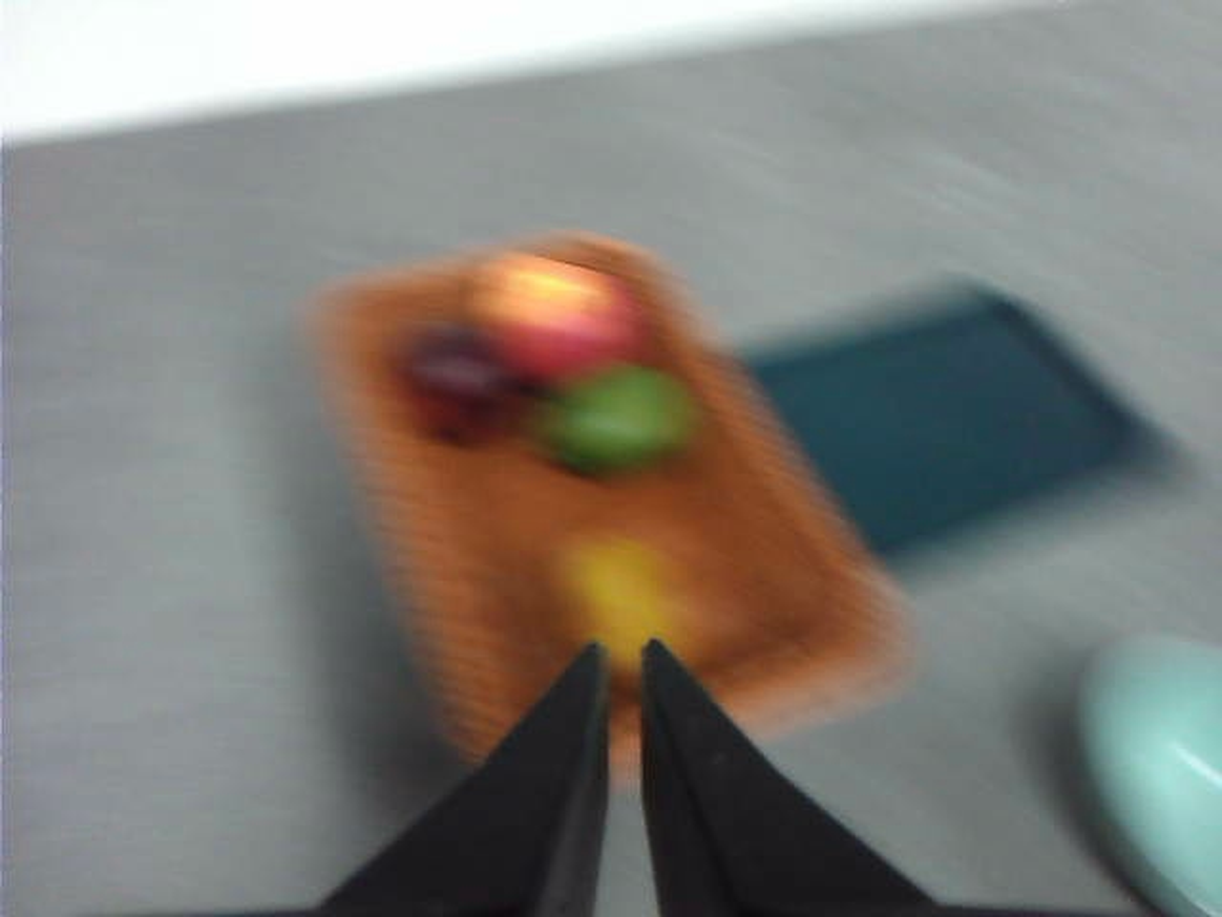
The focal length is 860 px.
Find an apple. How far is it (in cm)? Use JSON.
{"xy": [562, 319], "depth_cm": 46.6}
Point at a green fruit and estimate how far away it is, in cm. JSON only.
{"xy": [625, 415], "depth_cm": 44.8}
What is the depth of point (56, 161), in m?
0.652
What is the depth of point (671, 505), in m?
0.476
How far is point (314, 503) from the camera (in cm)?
47.6
